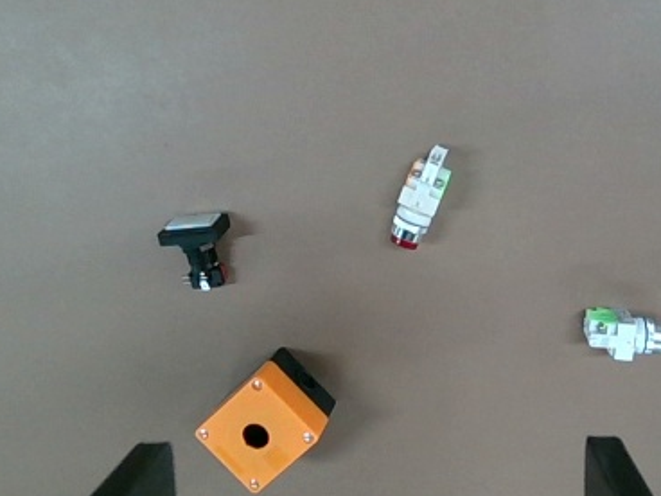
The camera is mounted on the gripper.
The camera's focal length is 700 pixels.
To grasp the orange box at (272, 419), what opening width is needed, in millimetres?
99 millimeters

